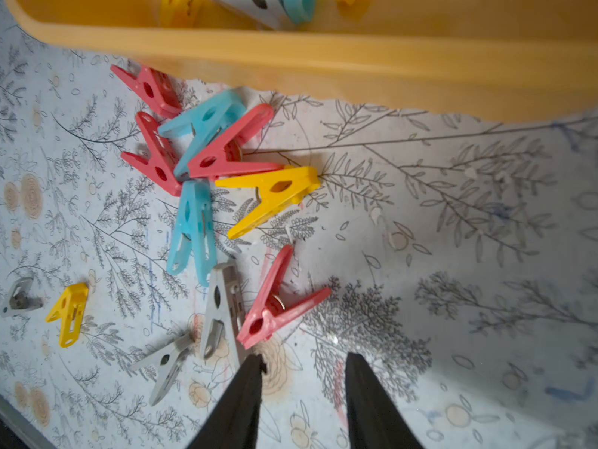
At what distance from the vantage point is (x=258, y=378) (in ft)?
0.284

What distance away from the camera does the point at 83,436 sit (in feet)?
0.773

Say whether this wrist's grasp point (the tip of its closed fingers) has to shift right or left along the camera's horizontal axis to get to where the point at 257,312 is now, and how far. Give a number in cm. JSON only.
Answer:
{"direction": "left", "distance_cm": 2.3}

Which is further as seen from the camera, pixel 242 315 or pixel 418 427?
pixel 242 315

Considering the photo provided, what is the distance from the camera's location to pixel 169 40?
2.56 inches

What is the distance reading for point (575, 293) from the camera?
88mm

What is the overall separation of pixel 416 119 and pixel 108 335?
259 mm

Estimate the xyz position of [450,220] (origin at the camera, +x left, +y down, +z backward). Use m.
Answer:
(-0.062, -0.001, -0.102)

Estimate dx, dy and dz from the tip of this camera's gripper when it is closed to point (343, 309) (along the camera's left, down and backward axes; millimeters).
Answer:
(-20, -12, -28)

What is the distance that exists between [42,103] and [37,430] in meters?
0.312

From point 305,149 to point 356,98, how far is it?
0.033 metres

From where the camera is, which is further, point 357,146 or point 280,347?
point 280,347

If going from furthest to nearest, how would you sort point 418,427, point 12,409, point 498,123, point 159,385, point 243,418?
point 12,409, point 159,385, point 418,427, point 498,123, point 243,418

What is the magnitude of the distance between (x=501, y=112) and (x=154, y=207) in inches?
7.50

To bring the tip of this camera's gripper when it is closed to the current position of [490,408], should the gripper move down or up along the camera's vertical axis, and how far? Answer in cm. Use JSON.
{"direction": "down", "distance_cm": 1.9}

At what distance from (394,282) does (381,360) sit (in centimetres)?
3.6

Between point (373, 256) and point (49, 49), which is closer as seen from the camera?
point (373, 256)

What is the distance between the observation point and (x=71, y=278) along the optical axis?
0.222 metres

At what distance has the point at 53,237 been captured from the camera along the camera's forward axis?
0.230 m

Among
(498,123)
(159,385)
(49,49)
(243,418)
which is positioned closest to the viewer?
(243,418)

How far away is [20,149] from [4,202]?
0.064 metres

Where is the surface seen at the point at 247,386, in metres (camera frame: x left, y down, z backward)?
(0.015, 0.045, -0.076)

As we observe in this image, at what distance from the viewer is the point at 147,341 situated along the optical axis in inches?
7.34

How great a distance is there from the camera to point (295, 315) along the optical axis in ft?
0.406

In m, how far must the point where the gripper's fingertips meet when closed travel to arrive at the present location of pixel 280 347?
0.049

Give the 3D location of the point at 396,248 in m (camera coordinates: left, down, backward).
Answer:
(-0.044, 0.010, -0.111)

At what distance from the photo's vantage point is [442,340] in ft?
0.349
